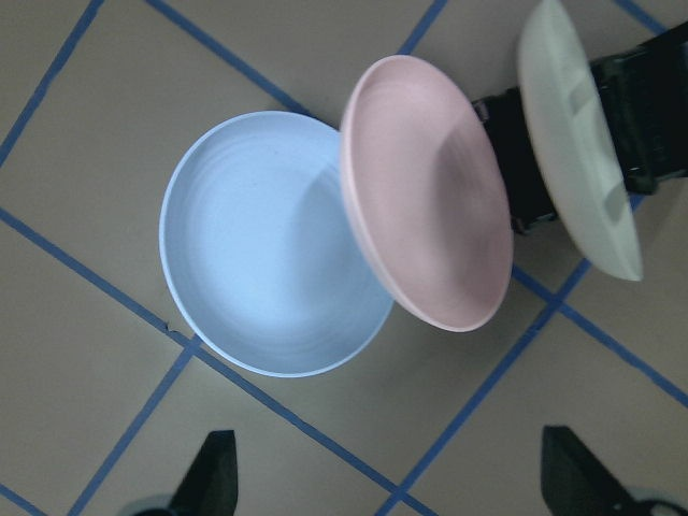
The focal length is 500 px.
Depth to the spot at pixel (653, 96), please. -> About 0.406 m from the camera.
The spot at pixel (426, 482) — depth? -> Somewhere near 0.484 m.
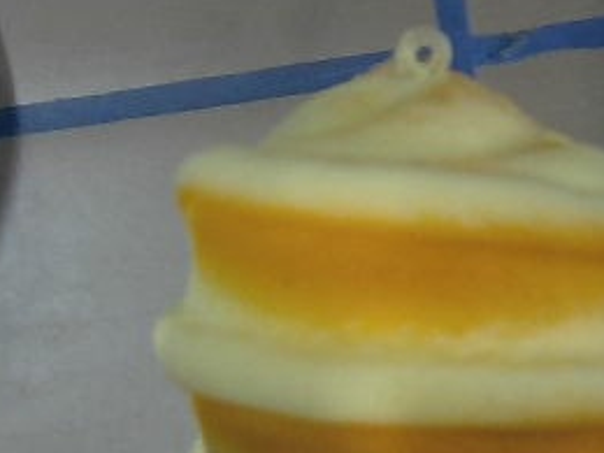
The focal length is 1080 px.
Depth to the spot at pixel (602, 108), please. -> About 0.354 m from the camera.
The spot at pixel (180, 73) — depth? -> Somewhere near 0.358 m.
